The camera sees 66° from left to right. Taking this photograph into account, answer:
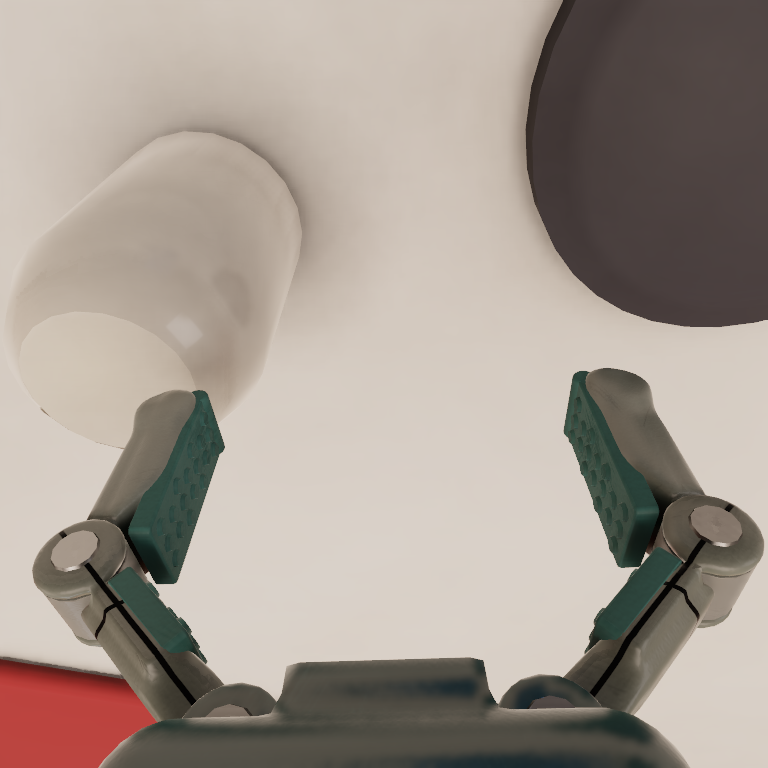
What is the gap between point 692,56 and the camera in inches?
6.18

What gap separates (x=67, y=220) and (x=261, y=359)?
0.179 ft

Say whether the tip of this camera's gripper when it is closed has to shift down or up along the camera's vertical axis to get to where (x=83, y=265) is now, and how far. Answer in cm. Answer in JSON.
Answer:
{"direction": "up", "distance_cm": 3.0}

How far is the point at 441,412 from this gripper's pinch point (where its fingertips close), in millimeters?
146

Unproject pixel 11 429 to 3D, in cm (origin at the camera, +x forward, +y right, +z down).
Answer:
(27.8, -17.4, 2.1)

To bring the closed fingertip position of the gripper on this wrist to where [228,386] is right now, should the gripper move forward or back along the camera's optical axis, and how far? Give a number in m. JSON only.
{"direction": "forward", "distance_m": 0.023}

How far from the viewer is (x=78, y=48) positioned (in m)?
0.179

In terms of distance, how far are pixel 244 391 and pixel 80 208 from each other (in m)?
0.059

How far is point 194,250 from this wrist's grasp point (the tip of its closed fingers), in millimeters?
59

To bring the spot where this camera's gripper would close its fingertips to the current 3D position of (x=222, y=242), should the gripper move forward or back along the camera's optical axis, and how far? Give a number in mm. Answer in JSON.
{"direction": "forward", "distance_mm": 26}

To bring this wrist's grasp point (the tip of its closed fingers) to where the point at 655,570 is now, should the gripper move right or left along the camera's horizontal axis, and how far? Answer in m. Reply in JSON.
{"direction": "right", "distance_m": 0.035}

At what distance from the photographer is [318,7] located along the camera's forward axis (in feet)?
0.562

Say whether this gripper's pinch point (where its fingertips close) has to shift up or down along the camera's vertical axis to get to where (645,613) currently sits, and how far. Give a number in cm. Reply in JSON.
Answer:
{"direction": "down", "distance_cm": 2.4}

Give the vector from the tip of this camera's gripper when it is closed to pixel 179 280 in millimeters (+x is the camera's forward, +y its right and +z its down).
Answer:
(12, -47, -28)

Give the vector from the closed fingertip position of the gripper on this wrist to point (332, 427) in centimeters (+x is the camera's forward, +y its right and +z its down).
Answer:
(15.2, -2.5, 1.5)

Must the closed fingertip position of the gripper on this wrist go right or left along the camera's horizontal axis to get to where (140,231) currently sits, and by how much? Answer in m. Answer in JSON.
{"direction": "left", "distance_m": 0.056}

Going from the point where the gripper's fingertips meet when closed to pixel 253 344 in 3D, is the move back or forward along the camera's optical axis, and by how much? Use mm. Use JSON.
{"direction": "forward", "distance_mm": 28}

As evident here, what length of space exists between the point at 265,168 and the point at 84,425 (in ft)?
0.320

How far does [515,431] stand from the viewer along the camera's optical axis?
0.270 m

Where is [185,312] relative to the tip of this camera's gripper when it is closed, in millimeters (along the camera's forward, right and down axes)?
(10, -45, -20)
